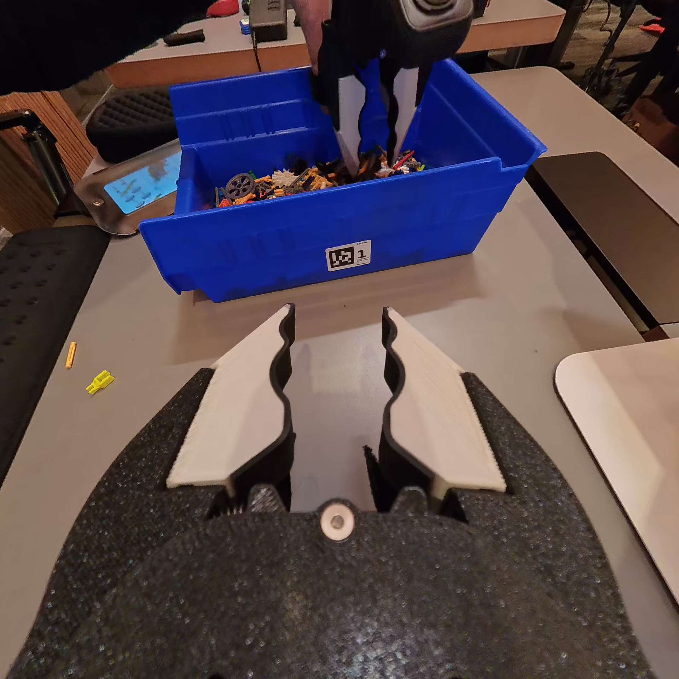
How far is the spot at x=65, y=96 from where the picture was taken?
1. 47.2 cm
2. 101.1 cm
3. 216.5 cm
3.
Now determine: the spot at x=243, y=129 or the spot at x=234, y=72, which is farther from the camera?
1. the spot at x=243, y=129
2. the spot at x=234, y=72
2.
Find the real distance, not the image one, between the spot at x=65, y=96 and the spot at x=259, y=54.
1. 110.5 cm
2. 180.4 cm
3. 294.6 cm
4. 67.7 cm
3.
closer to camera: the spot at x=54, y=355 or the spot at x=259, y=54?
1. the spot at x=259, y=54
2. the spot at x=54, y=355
2.
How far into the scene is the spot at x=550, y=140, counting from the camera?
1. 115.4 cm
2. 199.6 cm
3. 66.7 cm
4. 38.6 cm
4.
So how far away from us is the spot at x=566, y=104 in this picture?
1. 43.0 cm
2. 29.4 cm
1.
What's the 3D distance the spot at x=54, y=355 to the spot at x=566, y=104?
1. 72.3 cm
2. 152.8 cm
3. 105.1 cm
1.
